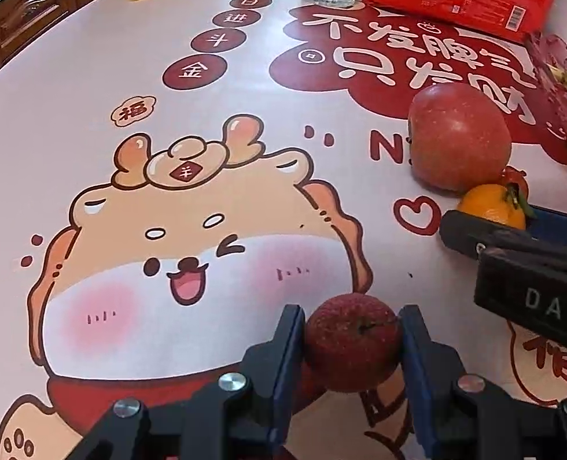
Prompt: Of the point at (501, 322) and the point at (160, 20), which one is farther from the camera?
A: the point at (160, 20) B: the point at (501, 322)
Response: A: the point at (160, 20)

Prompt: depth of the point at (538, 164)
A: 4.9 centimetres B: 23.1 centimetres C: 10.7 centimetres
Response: B: 23.1 centimetres

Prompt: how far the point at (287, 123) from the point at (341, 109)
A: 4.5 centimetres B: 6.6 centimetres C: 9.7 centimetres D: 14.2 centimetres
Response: A: 4.5 centimetres

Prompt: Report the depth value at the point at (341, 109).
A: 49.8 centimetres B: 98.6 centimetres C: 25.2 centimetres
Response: C: 25.2 centimetres

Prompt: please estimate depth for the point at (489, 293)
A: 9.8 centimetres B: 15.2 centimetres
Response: A: 9.8 centimetres

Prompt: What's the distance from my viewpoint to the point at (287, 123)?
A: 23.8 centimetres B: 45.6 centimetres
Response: A: 23.8 centimetres

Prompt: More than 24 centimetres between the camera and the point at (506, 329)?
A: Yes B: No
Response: B: No

